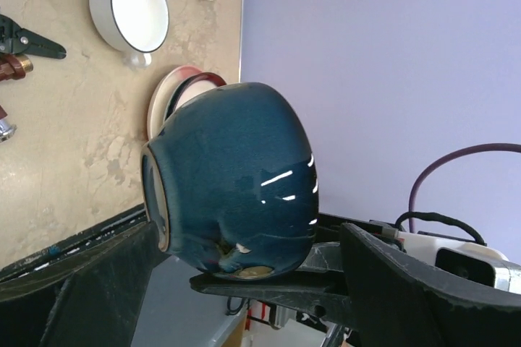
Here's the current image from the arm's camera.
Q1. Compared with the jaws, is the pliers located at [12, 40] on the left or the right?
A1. left

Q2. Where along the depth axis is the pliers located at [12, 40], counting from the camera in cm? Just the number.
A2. 34.0

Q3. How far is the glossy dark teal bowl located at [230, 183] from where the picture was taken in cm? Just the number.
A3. 14.1

